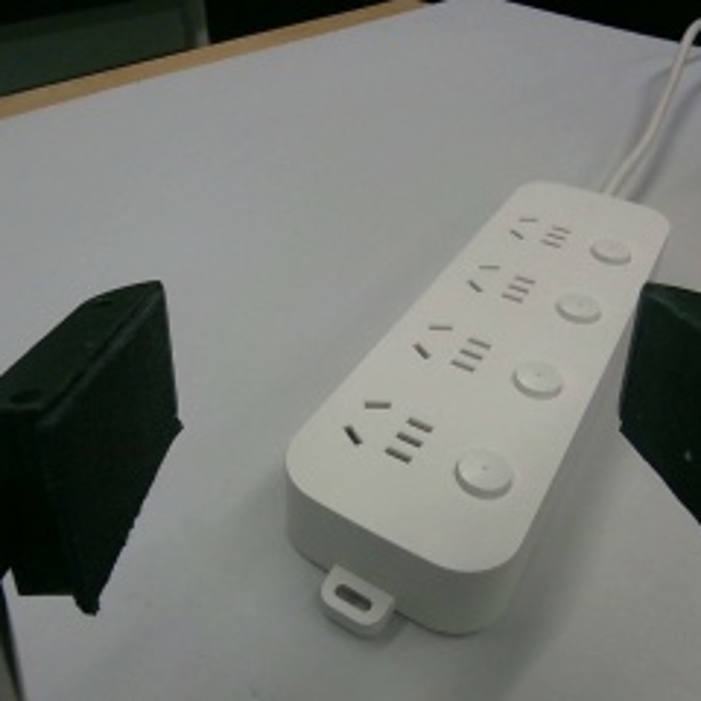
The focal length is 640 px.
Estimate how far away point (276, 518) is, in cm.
19.5
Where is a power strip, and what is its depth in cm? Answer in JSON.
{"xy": [433, 451], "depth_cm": 17.6}
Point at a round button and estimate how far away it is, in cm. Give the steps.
Pixel: (483, 471)
Edges: (457, 474), (512, 474)
Apparent size = 512 - 457 = 55 px
True size ~ 1.5 cm
Depth = focal length * true size / apparent size = 640 * 1.5 / 55 = 17.5 cm
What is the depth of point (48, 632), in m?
0.168
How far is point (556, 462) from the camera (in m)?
0.174
